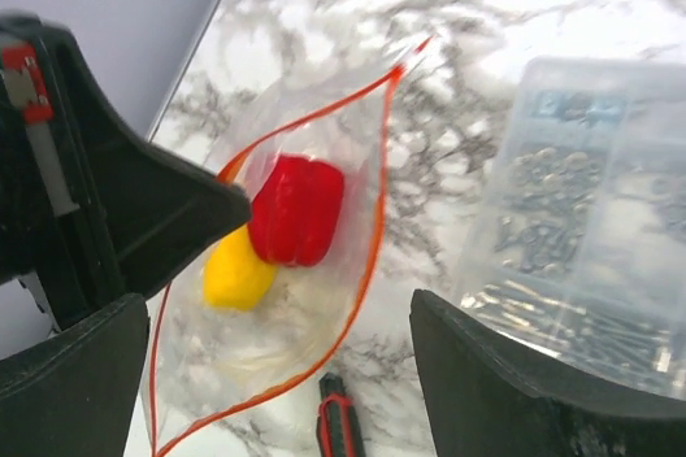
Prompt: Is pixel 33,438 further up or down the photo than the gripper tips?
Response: down

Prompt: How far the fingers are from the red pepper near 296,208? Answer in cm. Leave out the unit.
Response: 23.8

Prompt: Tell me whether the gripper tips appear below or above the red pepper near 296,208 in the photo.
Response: below

